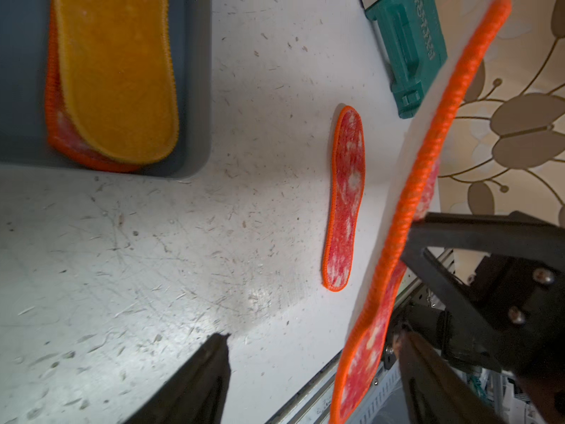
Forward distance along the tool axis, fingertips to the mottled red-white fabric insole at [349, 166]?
265 millimeters forward.
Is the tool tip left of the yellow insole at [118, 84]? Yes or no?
No
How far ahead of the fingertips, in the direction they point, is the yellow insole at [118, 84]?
It's 111 millimeters.
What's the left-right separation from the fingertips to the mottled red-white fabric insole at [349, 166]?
Probably 47 millimeters right.
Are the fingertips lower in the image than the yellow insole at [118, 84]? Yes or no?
Yes.
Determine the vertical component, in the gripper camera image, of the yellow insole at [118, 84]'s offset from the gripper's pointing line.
Target offset 87 millimeters up.
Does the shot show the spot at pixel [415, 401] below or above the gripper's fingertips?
In the shot, the spot at pixel [415, 401] is below the gripper's fingertips.
